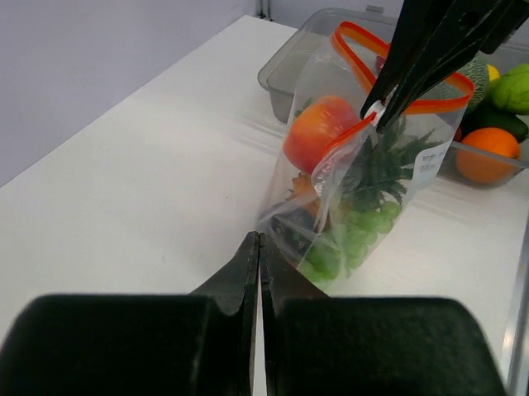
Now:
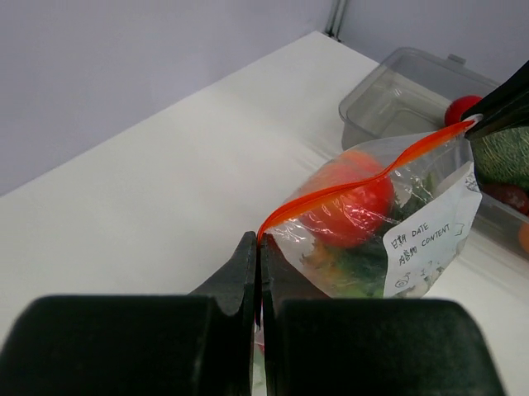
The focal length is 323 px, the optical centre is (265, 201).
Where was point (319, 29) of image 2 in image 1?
[249, 13]
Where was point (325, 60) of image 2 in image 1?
[255, 40]
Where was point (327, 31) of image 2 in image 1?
[259, 14]
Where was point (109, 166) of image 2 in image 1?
[49, 179]
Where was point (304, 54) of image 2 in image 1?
[234, 38]
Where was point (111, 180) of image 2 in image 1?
[51, 191]
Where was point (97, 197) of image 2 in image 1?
[38, 209]
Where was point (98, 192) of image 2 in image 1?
[40, 205]
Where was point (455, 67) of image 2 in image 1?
[374, 17]
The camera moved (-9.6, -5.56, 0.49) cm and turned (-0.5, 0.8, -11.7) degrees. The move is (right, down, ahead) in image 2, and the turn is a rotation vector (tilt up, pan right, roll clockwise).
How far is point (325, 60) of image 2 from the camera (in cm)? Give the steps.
Same point in image 1: (255, 40)
Lens distortion: small
With the camera's turn undone = (255, 40) rotated by (0.5, -0.8, 11.7) degrees = (284, 37)
Shift in x = 284 − 325 = -41 px
Pixels from centre = 284 − 265 = 19 px
Depth = (focal length × move right − pixels from centre × move ahead) ÷ shift = (323 × (-9.6) − 19 × 0.49) ÷ (-41) = (-3100.8 − 9.31) ÷ (-41) = -3110.11 ÷ (-41) = 75.9 cm
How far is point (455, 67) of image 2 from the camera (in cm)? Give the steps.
Same point in image 1: (374, 17)
Lens distortion: small
With the camera's turn undone = (374, 17) rotated by (0.5, -0.8, 11.7) degrees = (405, 40)
Shift in x = 405 − 455 = -50 px
Pixels from centre = 405 − 265 = 140 px
Depth = (focal length × move right − pixels from centre × move ahead) ÷ shift = (323 × (-9.6) − 140 × 0.49) ÷ (-50) = (-3100.8 − 68.6) ÷ (-50) = -3169.4 ÷ (-50) = 63.4 cm
